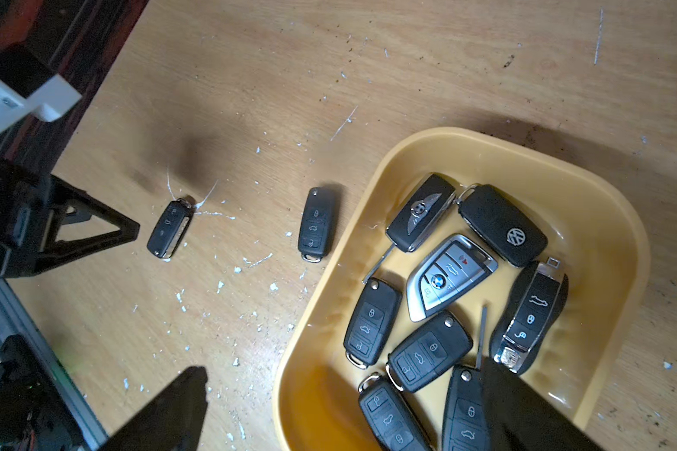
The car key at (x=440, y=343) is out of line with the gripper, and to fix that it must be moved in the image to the left.
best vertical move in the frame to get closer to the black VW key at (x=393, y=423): down
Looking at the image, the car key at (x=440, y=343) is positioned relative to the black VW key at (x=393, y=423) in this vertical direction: up.
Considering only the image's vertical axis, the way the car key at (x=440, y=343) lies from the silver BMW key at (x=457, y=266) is down.
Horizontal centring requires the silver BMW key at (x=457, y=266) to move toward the left.
